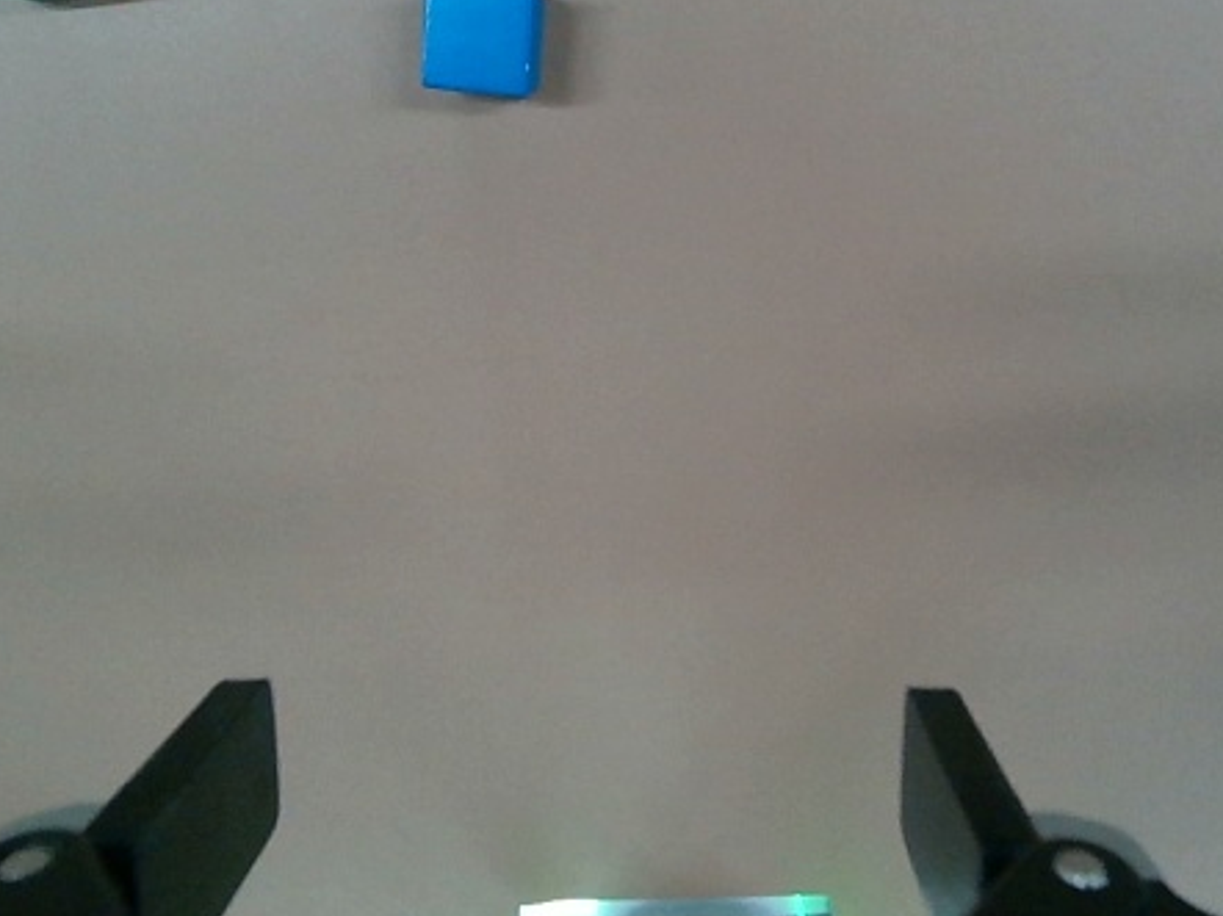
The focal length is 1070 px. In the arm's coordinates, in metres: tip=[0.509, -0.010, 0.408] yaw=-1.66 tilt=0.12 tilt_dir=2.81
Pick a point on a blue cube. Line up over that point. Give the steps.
Blue cube: pixel (485, 40)
Going straight down, the gripper lands at: (664, 259)
Error right in the picture ≈ -0.079 m
Error up in the picture ≈ 0.110 m
Picture right, in the arm's axes = (cos(yaw), sin(yaw)) = (cos(-1.66), sin(-1.66)) = (-0.089, -0.996)
Picture up, in the arm's axes = (-sin(yaw), cos(yaw)) = (0.996, -0.089)
Move = error right × picture right + error up × picture up = -0.079 × (-0.089, -0.996) + 0.110 × (0.996, -0.089) = (0.117, 0.069) m
Target = tip + move = (0.509, -0.010) + (0.117, 0.069) = (0.626, 0.059) m
Distance to move = √(0.117² + 0.069²) = 0.136 m
Lined up already (within 0.02 m)? 0.136 ≥ 0.02, so no
